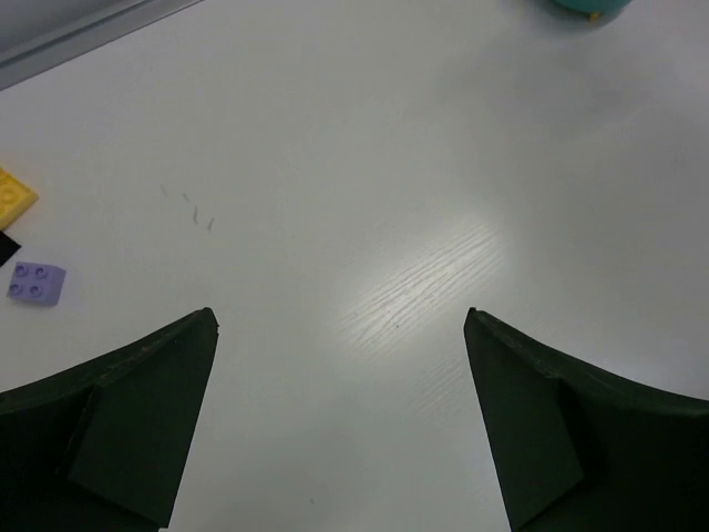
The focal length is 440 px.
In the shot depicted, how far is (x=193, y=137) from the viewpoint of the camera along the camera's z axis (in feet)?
1.407

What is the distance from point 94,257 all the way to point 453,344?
1.106 feet

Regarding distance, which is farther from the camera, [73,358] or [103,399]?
[73,358]

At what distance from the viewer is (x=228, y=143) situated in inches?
16.96

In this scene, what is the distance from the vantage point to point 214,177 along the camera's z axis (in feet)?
1.379

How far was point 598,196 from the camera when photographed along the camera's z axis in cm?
45.2

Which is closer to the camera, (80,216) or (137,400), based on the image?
(137,400)

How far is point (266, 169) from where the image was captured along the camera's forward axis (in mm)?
427

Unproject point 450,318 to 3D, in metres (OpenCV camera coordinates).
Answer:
(0.085, 0.049, 0.406)

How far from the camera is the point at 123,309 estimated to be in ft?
1.255

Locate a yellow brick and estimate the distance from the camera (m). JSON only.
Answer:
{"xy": [12, 197], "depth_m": 0.387}

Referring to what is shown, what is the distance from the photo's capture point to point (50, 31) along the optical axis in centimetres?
44.4

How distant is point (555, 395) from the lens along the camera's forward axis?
8.3 cm

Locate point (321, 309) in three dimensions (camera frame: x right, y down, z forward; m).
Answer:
(-0.034, 0.039, 0.398)

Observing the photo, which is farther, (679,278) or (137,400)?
(679,278)

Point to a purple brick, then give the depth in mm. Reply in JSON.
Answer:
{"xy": [36, 280], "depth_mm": 363}

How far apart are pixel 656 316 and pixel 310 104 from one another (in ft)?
1.337

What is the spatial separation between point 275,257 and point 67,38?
12.65 inches

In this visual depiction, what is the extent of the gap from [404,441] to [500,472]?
0.276m
